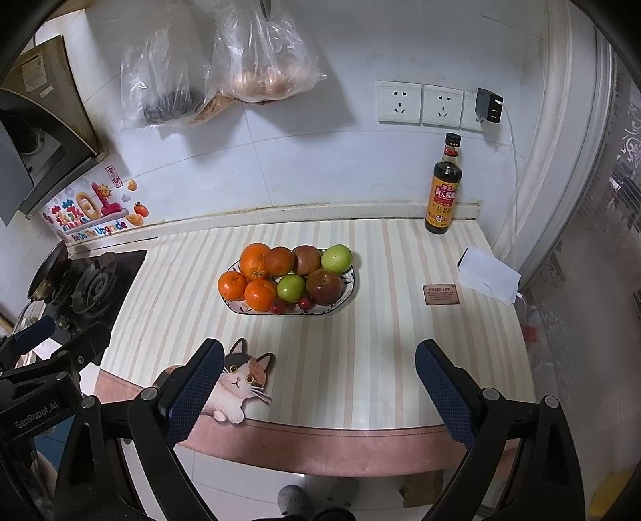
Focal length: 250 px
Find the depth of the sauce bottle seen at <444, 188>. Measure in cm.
That's 44.6 cm.
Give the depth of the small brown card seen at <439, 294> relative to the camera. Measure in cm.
The depth is 45.0 cm.
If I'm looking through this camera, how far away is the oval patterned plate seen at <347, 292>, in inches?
17.8 in, roughly.
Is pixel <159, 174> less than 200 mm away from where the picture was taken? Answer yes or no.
no
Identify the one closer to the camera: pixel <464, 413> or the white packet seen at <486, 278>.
Pixel <464, 413> sits closer.
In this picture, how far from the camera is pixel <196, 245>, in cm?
63.3 cm, roughly.
